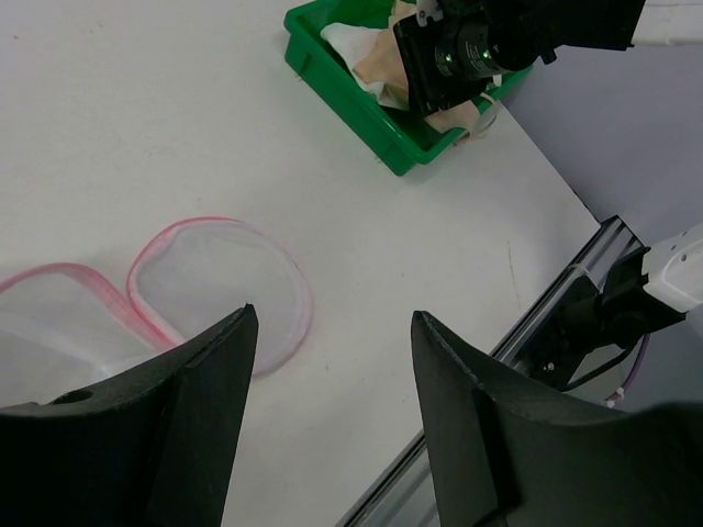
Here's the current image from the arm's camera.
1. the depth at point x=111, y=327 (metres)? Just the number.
0.302
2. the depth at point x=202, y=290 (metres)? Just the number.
0.399
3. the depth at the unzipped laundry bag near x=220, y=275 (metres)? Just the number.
0.412
